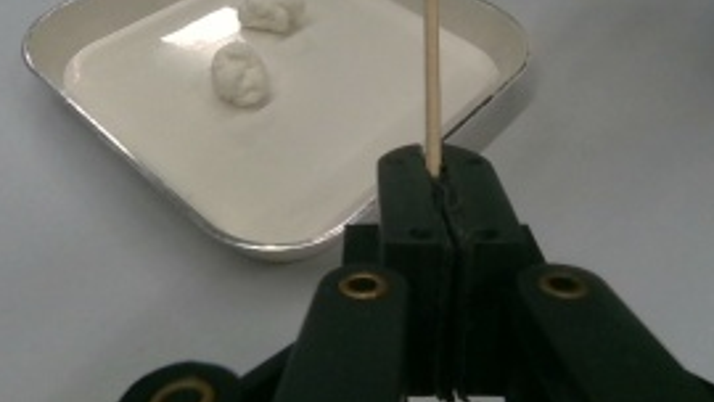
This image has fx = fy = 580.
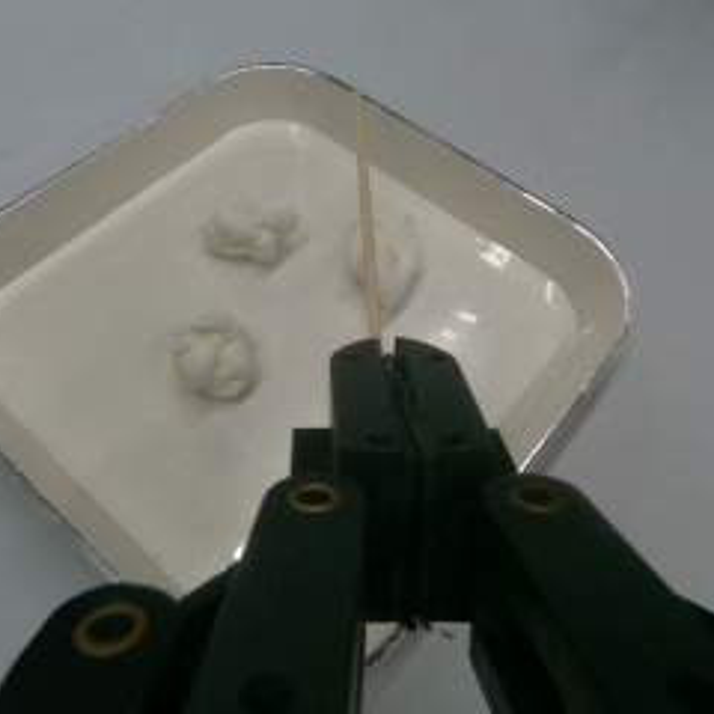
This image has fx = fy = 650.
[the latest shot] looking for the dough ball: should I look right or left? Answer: left
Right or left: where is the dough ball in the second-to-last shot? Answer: left
